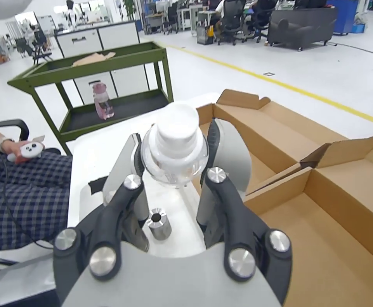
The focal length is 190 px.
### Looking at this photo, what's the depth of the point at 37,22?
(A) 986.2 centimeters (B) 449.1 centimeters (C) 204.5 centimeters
B

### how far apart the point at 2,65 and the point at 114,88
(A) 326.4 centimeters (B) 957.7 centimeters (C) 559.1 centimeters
C

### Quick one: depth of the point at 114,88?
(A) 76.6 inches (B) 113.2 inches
A

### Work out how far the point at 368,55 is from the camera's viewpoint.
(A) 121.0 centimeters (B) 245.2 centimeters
B

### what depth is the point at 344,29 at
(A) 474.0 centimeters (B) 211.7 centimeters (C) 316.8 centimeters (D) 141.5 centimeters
C

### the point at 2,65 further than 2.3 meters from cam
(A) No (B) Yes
B

